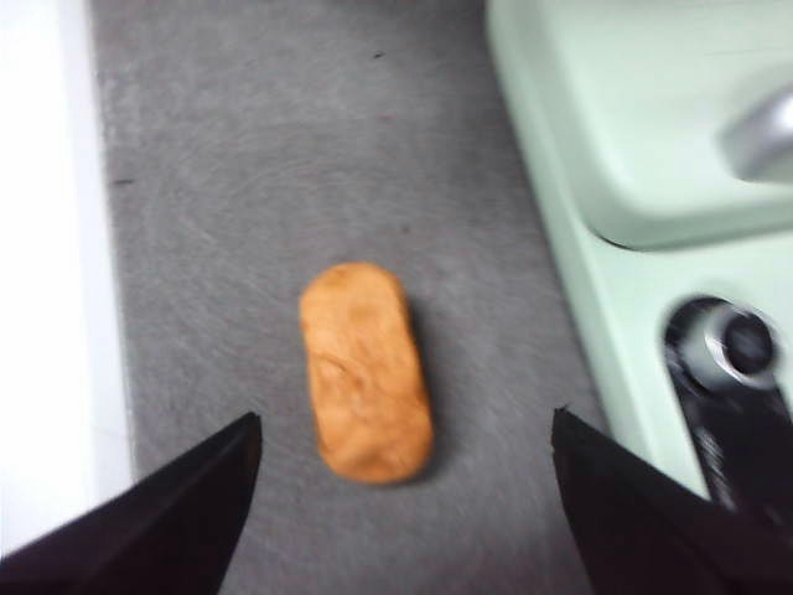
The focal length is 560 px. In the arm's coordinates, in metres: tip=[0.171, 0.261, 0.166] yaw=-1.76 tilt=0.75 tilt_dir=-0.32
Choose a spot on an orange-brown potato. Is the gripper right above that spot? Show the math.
Orange-brown potato: at (367, 370)
Spot straight below the gripper: (370, 468)
Error right in the image ≈ -0.004 m
Error up in the image ≈ 0.037 m
Image right, in the arm's axes = (cos(yaw), sin(yaw)) = (cos(-1.76), sin(-1.76)) = (-0.188, -0.982)
Image up, in the arm's axes = (-sin(yaw), cos(yaw)) = (0.982, -0.188)
Move = error right × image right + error up × image up = -0.004 × (-0.188, -0.982) + 0.037 × (0.982, -0.188) = (0.037, -0.003) m
Goal = tip + move = (0.171, 0.261) + (0.037, -0.003) = (0.208, 0.258) m
Length of the move = √(0.037² + (-0.003)²) = 0.037 m
Lined up (within 0.02 m)? 0.037 ≥ 0.02, so no
